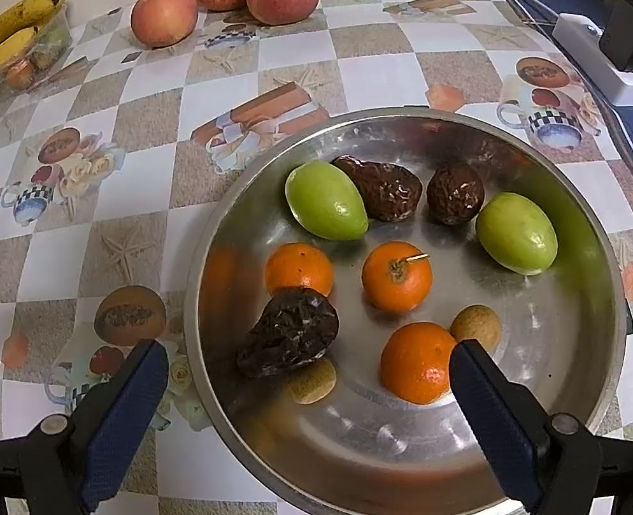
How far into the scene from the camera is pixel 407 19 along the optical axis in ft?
1.065

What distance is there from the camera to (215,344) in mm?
186

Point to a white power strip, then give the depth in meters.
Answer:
[600, 61], 0.258 meters

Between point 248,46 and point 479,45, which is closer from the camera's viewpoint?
point 479,45

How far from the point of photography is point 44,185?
279mm

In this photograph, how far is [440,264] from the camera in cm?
21.7

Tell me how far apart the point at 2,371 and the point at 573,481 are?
1.040 ft

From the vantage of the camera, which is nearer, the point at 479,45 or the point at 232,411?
the point at 232,411

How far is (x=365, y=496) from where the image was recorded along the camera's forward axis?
0.150 m

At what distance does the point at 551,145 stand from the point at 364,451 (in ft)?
0.800

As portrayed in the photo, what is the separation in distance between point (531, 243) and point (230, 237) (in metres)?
0.162

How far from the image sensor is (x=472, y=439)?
6.83 inches

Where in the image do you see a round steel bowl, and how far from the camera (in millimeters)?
(530, 336), 193 millimeters

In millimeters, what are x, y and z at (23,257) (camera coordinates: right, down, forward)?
(-233, 3, 249)

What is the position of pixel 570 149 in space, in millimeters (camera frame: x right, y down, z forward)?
(194, -79, 243)

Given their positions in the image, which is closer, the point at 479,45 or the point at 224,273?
the point at 224,273

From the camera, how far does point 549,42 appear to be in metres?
0.288

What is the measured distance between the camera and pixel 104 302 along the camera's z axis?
0.741 feet

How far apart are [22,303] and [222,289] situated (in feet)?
0.566
